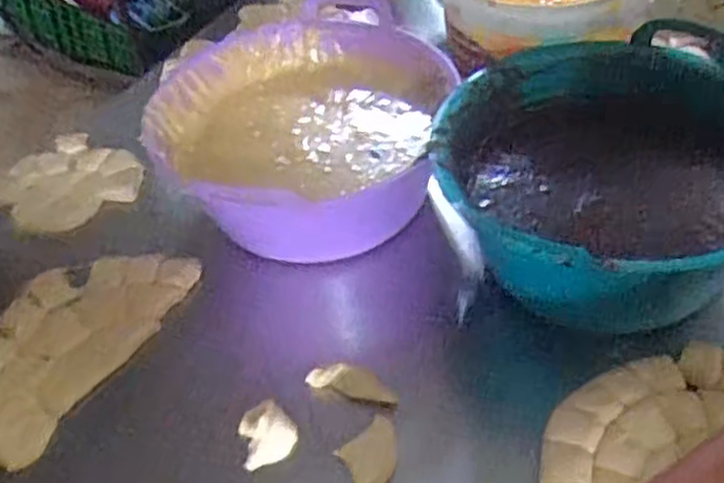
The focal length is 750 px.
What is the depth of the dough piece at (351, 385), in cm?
60.4
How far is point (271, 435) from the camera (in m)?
0.562
